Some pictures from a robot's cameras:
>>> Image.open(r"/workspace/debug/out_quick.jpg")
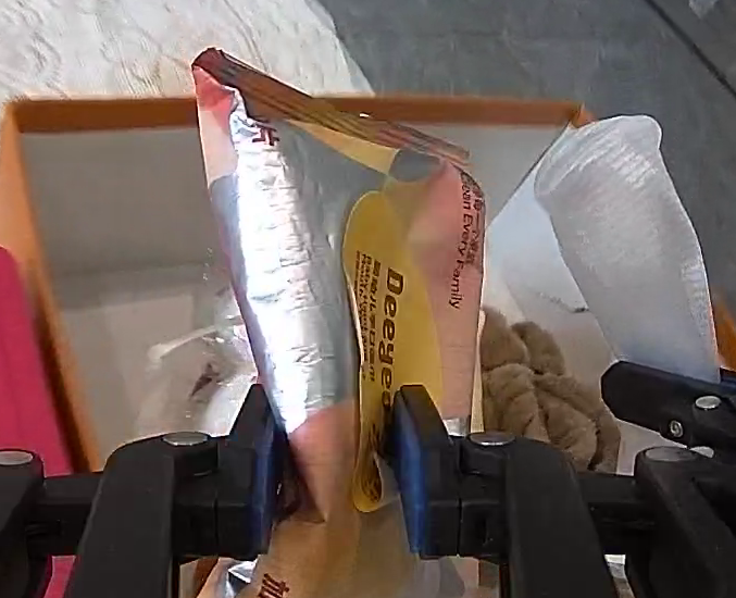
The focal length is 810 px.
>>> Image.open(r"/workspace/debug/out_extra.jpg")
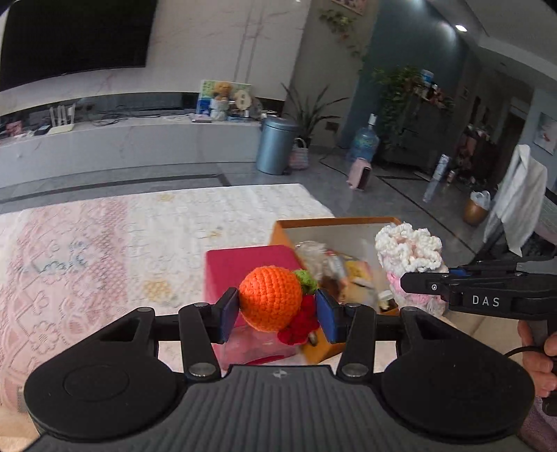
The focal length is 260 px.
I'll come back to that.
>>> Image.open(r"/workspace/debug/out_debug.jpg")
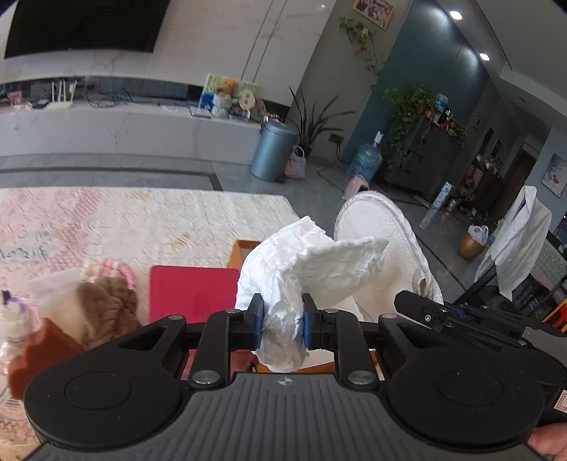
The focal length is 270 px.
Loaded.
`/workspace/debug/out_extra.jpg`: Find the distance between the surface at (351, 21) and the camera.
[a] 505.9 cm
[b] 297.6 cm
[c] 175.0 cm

c

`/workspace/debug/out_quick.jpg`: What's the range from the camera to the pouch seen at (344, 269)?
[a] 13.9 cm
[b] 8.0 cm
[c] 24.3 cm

a

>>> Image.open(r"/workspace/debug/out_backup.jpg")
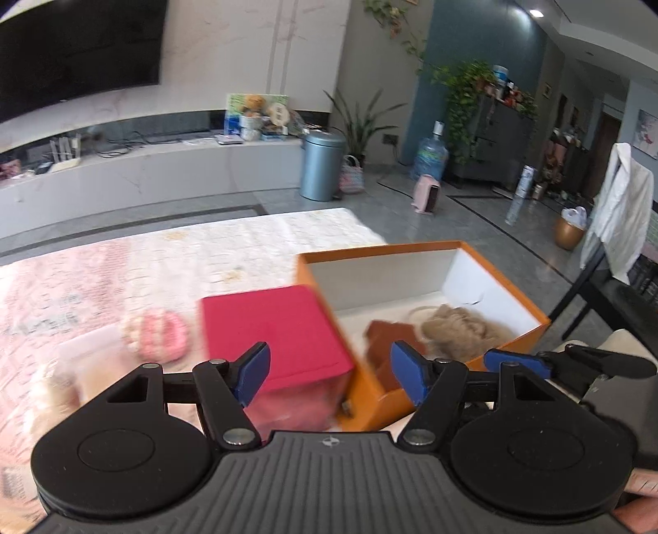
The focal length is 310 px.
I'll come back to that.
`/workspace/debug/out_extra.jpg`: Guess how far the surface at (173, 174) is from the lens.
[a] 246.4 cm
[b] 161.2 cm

b

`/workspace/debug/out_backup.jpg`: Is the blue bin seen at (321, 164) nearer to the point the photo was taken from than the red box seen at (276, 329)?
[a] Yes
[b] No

b

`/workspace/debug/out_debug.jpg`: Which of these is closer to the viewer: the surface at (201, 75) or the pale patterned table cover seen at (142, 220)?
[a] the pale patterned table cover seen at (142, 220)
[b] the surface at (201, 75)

a

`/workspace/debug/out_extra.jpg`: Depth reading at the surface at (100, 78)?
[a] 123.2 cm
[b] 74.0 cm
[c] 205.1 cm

a

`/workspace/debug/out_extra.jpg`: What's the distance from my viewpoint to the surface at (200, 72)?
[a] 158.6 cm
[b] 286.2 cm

a

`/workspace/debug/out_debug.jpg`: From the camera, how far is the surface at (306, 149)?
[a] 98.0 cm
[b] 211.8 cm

b

